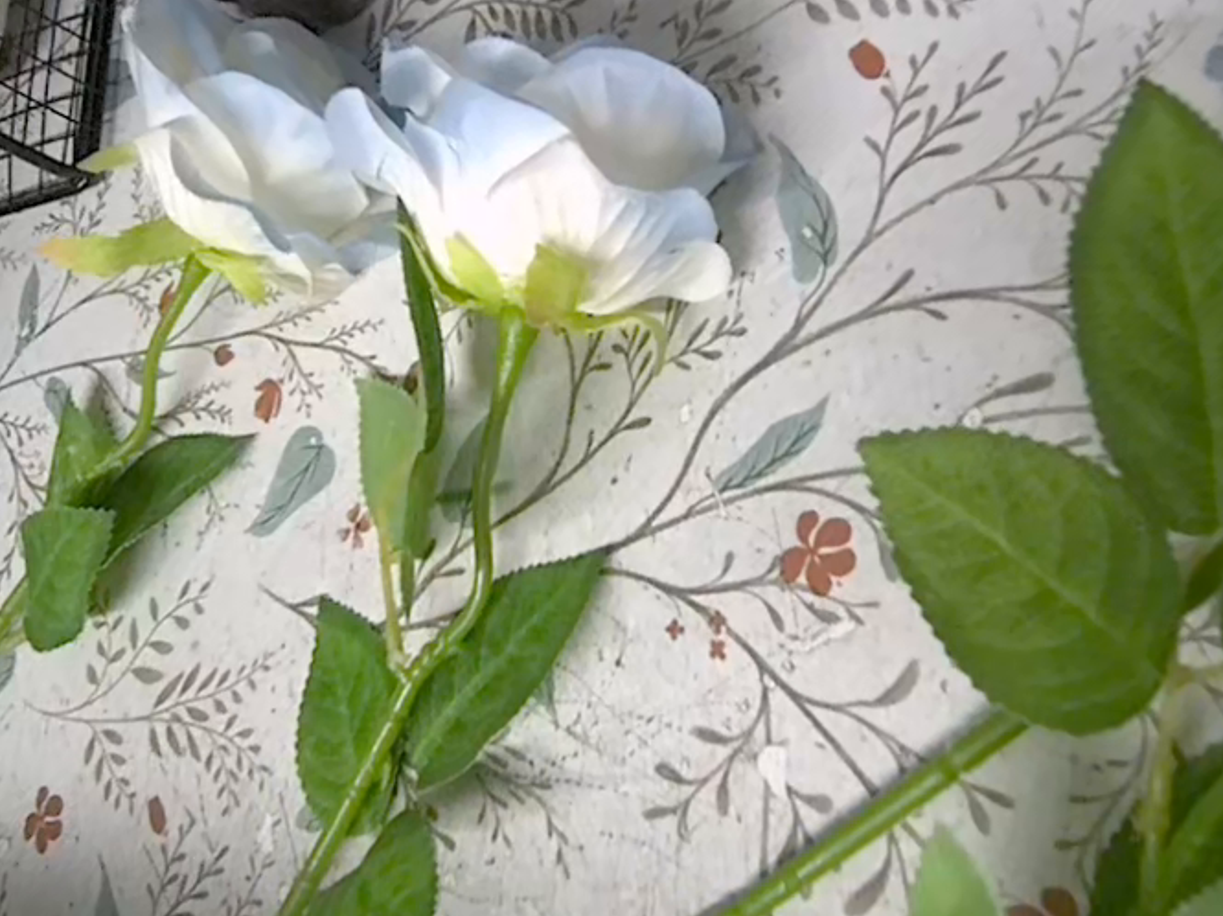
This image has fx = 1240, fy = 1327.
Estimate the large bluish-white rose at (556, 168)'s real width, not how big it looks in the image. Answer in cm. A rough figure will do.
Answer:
Best guess: 5 cm.
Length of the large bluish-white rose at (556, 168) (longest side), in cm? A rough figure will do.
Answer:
I make the large bluish-white rose at (556, 168) about 7 cm.
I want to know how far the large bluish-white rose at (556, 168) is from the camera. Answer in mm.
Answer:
231 mm.
